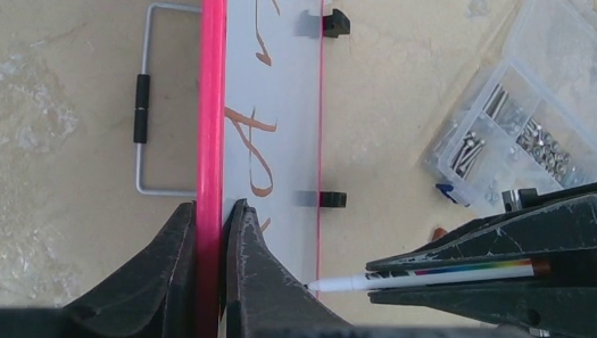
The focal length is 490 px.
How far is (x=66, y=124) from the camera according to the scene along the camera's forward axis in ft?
1.150

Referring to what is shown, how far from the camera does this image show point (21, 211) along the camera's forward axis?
13.34 inches

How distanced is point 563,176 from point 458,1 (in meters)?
0.214

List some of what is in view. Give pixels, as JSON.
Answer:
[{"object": "wire stand", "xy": [143, 101]}]

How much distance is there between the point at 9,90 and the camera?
13.15 inches

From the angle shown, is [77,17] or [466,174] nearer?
[77,17]

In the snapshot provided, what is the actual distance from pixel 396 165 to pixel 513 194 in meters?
0.176

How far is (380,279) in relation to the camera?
28.2cm

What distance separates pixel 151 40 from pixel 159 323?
0.344m

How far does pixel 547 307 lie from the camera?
230mm

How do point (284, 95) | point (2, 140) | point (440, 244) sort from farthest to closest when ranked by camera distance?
point (2, 140), point (440, 244), point (284, 95)

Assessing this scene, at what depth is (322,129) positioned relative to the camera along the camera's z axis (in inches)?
17.29

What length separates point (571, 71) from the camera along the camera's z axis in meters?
0.559

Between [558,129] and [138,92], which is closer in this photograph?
[138,92]

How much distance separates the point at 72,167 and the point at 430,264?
0.849ft

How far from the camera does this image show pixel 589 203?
0.709ft

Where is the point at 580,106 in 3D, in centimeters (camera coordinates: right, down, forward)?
(30.5, -6.9, 56.3)

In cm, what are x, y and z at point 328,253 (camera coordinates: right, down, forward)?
(2.4, 7.3, 44.2)
